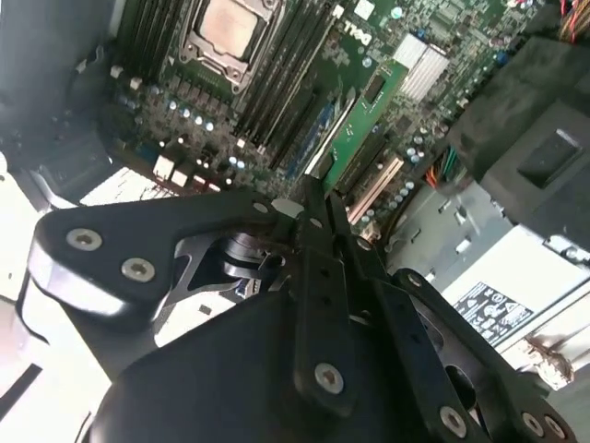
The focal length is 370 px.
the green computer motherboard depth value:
33.6 cm
